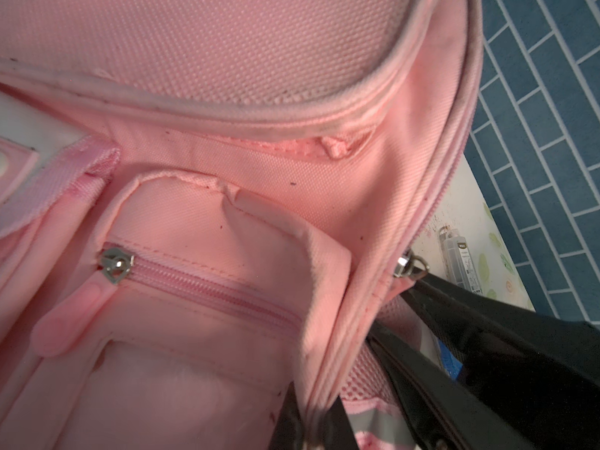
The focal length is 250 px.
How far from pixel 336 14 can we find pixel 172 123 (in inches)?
2.31

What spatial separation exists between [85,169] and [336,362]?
107 mm

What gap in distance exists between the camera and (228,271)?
0.093 m

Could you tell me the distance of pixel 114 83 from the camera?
8.7 centimetres

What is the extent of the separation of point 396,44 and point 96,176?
11.3 cm

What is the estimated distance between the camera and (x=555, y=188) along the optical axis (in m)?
0.456

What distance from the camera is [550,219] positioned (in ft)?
1.533

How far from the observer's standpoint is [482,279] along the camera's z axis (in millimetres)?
397

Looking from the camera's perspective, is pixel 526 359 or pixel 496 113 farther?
pixel 496 113

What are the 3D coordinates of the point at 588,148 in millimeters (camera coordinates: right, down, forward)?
(486, -120, 416)

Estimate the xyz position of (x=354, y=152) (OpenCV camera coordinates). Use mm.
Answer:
(17, -21, 81)

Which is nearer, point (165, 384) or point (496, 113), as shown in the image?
point (165, 384)

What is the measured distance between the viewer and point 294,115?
0.072 metres

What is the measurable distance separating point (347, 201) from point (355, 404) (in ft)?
0.231

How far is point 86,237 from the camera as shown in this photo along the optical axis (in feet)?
0.322

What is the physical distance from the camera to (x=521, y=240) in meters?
0.508

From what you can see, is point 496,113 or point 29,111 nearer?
point 29,111

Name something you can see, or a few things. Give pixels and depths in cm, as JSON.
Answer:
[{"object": "student bag", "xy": [232, 77], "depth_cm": 7.8}]
